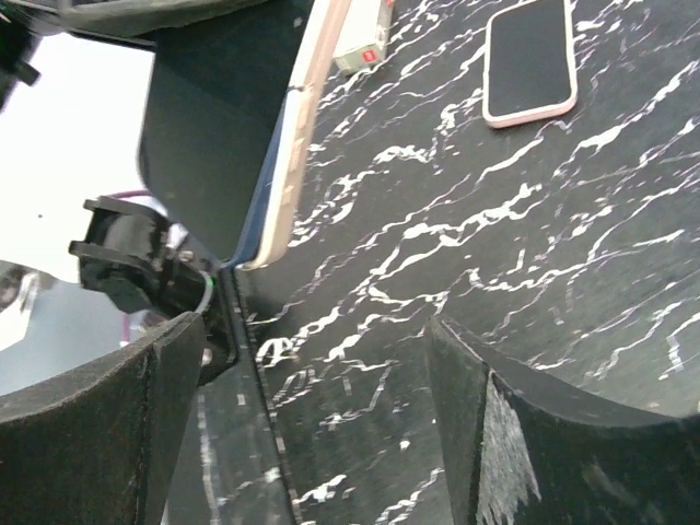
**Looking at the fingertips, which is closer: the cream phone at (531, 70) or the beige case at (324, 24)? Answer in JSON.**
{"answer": "beige case"}

